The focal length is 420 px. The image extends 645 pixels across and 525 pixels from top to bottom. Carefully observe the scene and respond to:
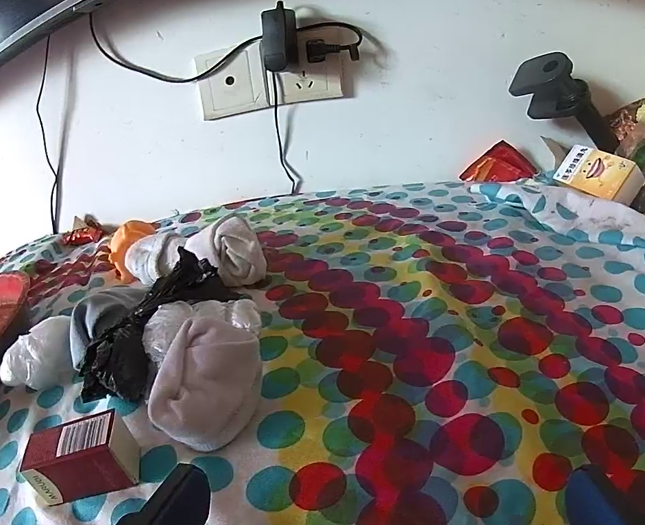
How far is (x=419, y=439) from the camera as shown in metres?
0.18

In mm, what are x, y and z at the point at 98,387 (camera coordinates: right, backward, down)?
(-139, -223, 67)

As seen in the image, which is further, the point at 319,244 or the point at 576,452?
the point at 319,244

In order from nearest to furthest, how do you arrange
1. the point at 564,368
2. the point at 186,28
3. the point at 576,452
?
the point at 576,452 < the point at 564,368 < the point at 186,28

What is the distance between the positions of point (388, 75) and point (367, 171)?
124mm

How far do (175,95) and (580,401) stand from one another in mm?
533

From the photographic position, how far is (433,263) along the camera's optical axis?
0.31 meters

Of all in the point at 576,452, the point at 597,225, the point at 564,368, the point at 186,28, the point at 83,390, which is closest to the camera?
the point at 576,452

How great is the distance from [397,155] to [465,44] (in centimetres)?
16.5

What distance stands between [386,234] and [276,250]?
0.10 meters

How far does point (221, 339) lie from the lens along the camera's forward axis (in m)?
0.19

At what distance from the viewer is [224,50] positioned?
0.46 metres

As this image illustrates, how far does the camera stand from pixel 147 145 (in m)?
0.52

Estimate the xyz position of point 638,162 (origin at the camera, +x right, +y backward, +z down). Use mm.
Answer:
(341, -369, -132)

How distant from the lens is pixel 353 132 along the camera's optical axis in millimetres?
501

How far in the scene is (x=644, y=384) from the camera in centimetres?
17.2

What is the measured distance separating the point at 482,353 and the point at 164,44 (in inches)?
19.91

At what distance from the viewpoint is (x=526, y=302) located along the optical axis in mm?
258

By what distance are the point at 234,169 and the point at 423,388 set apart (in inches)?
16.26

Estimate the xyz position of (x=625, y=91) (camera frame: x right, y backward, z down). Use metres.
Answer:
(0.379, -0.422, -0.252)

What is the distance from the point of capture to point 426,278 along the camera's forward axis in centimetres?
29.3

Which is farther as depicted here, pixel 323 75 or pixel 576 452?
pixel 323 75

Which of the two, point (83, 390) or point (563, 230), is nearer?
point (83, 390)
